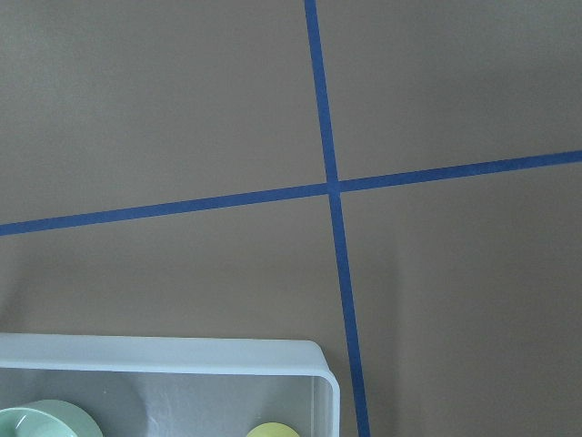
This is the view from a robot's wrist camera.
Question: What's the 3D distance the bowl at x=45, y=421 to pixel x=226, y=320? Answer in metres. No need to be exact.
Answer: Approximately 0.19 m.

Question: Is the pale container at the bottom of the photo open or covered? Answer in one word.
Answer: Open

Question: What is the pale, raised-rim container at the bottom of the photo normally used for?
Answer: Holding or storing items

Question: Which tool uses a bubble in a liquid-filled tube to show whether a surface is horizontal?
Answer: A spirit level

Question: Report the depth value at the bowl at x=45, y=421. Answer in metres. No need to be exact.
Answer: About 0.38 m.

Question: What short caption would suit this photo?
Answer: Blue lines crossing above a pale bin

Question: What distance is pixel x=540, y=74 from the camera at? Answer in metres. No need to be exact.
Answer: I'd estimate 0.36 m.

